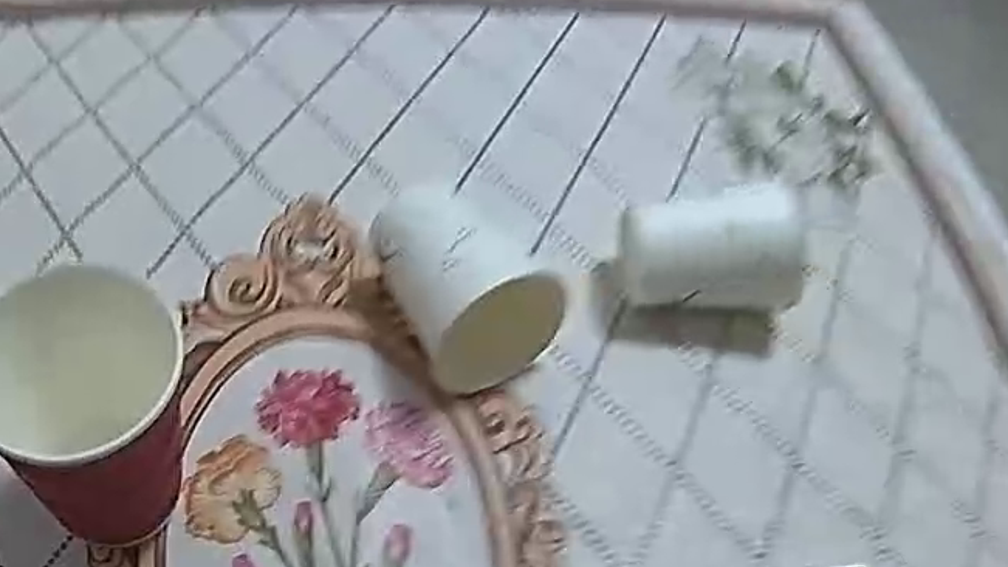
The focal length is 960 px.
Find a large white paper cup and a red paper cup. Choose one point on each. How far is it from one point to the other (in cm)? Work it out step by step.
Large white paper cup: at (479, 301), depth ~ 43.2 cm
Red paper cup: at (75, 363), depth ~ 36.5 cm
Offset across the image ~ 16.7 cm
Depth offset = 43.2 - 36.5 = 6.7 cm
Total distance = sqrt(offset across the image**2 + depth offset**2) = sqrt(16.7**2 + 6.7**2) = 18.0 cm
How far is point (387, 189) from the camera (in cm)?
56.4
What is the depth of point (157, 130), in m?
0.58
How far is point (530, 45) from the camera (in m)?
0.66
